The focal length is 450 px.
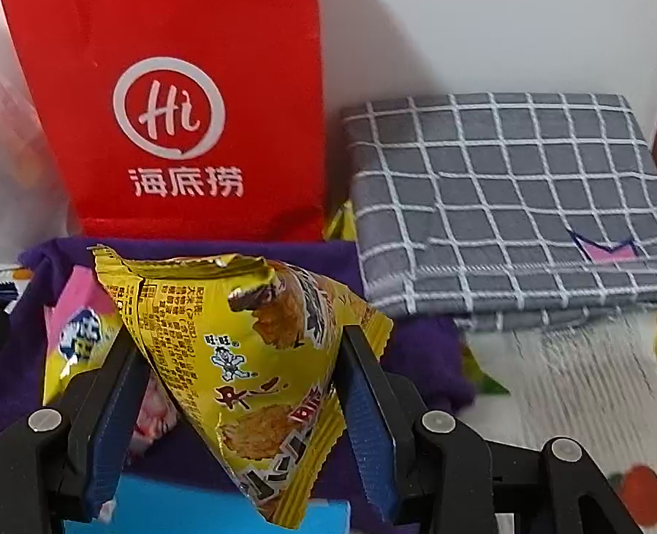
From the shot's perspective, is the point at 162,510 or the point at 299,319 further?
the point at 162,510

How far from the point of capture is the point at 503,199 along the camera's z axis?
1.238 feet

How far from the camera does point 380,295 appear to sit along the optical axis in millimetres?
319

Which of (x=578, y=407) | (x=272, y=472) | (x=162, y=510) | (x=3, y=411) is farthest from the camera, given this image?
(x=578, y=407)

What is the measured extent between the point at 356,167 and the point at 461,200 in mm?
96

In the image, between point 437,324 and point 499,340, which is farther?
point 499,340

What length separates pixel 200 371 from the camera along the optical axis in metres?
0.092

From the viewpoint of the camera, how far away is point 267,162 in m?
0.331

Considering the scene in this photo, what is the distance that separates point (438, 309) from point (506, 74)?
277 millimetres

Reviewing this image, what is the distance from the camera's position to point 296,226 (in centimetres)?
37.9

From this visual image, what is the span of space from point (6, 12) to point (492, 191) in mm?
422

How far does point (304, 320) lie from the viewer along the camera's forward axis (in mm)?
98

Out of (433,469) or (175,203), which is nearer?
(433,469)

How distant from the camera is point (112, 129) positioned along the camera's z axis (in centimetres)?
30.2

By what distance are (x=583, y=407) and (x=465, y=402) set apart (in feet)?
0.389

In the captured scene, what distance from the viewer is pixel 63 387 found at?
246 millimetres

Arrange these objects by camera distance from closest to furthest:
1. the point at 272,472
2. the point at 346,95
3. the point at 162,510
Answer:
1. the point at 272,472
2. the point at 162,510
3. the point at 346,95

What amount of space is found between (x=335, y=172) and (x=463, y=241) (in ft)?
0.495

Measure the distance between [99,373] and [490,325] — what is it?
309mm

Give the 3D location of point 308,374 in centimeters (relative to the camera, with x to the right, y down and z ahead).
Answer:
(-0.4, 2.4, 10.0)

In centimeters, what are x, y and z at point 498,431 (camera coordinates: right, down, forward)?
(12.5, 11.7, 29.1)

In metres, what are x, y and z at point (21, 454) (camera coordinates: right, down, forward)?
(-0.050, 0.034, 0.059)

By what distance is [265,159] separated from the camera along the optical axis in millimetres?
329
